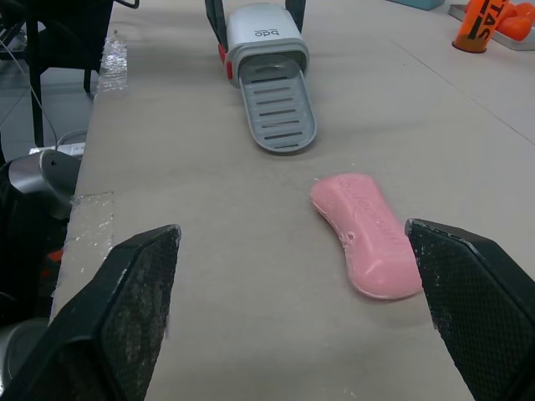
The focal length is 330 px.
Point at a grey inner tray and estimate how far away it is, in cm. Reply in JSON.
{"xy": [272, 79], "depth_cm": 29.5}
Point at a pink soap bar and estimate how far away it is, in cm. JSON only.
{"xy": [379, 256], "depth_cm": 17.3}
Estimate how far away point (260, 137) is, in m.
0.268
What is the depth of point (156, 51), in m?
0.395
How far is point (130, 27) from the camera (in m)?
0.447
